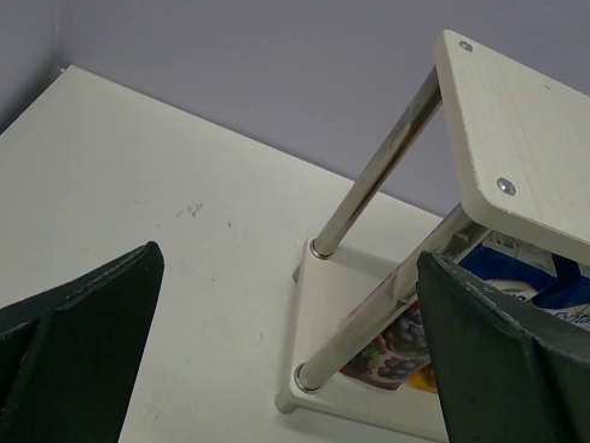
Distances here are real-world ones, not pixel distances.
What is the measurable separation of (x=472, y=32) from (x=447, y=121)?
0.34m

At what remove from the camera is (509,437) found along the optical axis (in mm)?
83

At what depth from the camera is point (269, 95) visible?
0.69 metres

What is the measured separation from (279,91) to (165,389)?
1.382 ft

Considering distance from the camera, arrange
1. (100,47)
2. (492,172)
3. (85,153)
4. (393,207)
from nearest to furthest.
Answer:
(492,172), (85,153), (100,47), (393,207)

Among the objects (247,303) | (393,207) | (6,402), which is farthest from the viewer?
(393,207)

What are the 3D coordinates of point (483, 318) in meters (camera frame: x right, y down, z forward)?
(0.038, 0.019, 0.094)

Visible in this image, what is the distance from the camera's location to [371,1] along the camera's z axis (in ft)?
1.86

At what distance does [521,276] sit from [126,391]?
28.2 centimetres

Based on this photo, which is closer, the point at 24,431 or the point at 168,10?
the point at 24,431

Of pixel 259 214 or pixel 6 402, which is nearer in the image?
pixel 6 402

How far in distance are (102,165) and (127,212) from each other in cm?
7.8

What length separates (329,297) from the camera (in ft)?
1.73

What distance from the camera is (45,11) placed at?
599 millimetres

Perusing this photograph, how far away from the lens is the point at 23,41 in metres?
0.58

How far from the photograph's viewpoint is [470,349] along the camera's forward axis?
10.2cm

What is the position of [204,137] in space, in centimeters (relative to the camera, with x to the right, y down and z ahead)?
(-13.3, -12.5, 70.1)

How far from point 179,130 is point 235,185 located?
121mm

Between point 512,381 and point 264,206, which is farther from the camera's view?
point 264,206

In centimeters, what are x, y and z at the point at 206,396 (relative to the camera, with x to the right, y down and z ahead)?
(-8.8, 17.3, 47.8)

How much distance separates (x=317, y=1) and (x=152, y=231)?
348mm

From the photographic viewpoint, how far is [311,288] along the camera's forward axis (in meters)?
0.52

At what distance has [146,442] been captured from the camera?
43.4 cm
